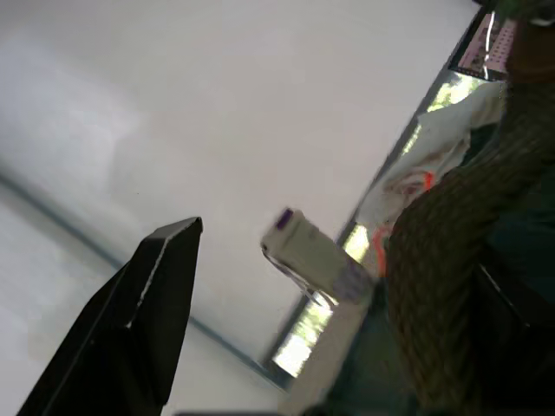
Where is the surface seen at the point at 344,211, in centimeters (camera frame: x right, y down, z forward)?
(17.1, 0.8, 85.8)

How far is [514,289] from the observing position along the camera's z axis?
0.066 m

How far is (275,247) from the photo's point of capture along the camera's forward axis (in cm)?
49.6

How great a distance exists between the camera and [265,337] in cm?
74.8

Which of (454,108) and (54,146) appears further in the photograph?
(54,146)

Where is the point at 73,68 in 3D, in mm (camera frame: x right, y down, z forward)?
(-517, -360, 863)

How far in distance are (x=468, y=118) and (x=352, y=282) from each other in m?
0.335

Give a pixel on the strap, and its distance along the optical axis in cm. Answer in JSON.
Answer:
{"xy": [442, 286], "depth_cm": 7.3}

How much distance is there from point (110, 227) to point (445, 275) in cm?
81.7

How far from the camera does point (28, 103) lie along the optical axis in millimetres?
844

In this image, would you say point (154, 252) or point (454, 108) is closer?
point (154, 252)

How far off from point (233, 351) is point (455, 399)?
0.711 m

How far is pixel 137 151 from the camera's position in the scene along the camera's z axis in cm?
83.3

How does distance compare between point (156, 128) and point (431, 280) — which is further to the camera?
point (156, 128)

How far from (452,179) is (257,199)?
76.2 cm

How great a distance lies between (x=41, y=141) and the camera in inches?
32.43

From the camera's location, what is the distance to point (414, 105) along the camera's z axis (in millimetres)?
1001

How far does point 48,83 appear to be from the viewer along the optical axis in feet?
2.798
